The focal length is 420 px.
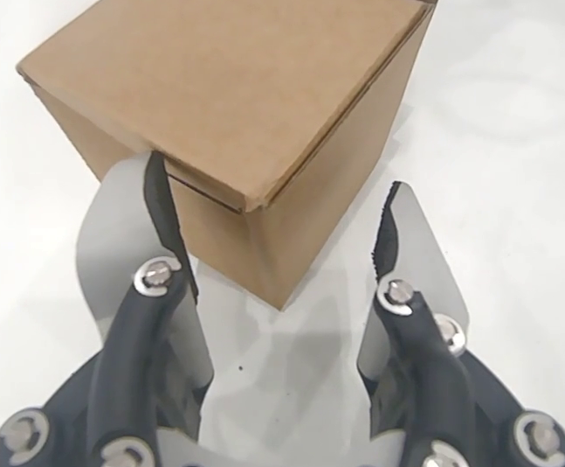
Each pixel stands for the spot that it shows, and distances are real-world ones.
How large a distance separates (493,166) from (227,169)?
138mm

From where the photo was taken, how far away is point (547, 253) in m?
0.164

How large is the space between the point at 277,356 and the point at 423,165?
0.101 metres

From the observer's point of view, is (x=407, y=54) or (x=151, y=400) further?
(x=407, y=54)

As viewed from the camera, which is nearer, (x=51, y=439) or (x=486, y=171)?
(x=51, y=439)

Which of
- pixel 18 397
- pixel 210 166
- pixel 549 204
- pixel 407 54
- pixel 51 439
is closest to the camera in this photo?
pixel 51 439

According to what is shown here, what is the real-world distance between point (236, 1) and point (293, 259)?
0.259 ft

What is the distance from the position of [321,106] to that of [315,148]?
10 millimetres

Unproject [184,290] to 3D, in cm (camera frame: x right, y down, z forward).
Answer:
(-2.0, 1.2, 8.7)

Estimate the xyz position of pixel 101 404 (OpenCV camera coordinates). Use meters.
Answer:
(-0.030, 0.028, 0.071)

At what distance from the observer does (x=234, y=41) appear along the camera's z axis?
0.105 m

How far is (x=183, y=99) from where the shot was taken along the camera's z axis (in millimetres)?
98

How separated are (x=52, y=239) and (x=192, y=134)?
0.366 ft

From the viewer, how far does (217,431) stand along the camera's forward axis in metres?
0.144

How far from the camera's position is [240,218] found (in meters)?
0.099

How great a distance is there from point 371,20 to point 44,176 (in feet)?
0.512

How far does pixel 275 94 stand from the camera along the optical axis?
0.099m

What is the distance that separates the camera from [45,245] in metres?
0.172

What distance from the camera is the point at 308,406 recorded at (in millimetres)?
146

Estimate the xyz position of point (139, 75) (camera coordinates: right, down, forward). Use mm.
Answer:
(-36, -39, 101)

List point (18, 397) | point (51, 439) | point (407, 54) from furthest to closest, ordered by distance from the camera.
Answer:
point (18, 397)
point (407, 54)
point (51, 439)

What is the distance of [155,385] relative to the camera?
77 mm

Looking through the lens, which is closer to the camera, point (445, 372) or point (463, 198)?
point (445, 372)
